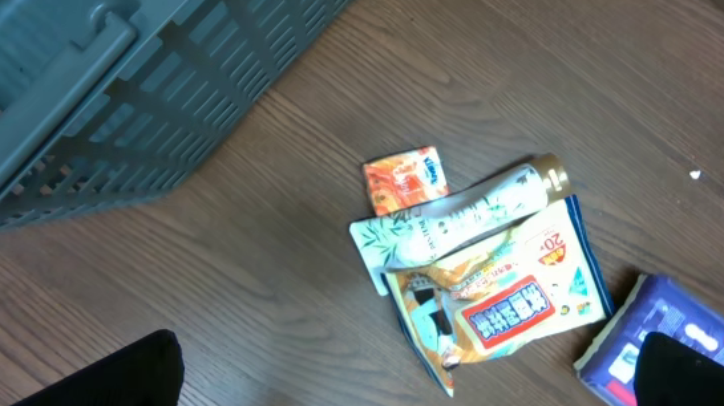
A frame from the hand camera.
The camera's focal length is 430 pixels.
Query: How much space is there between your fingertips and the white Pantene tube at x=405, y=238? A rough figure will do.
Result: 32 cm
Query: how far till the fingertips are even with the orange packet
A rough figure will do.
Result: 31 cm
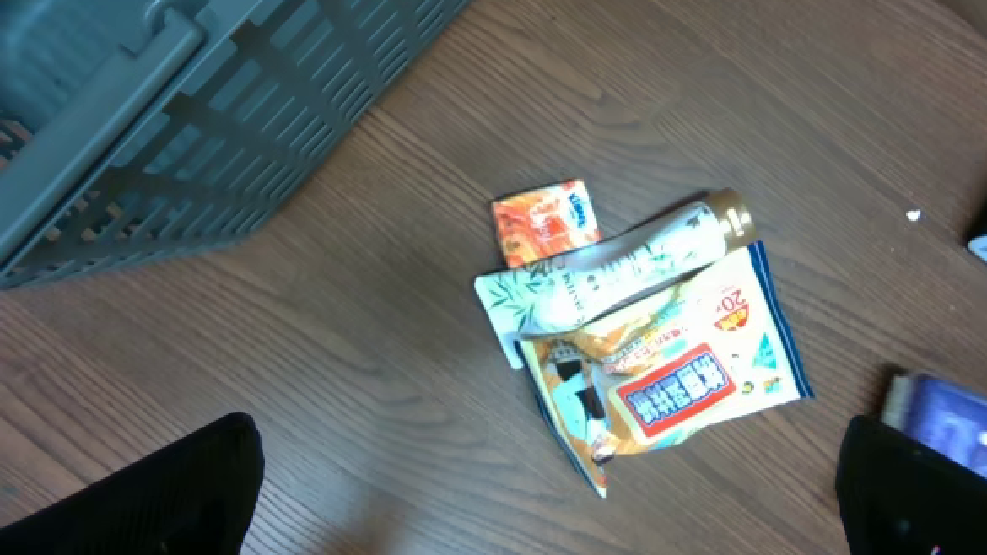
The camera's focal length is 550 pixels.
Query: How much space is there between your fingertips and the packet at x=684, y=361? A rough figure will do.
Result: 34 cm
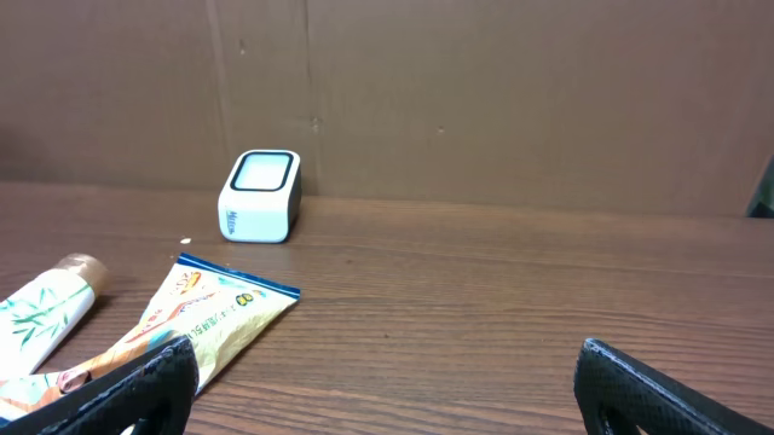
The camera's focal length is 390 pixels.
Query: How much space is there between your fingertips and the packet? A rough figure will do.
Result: 27 cm
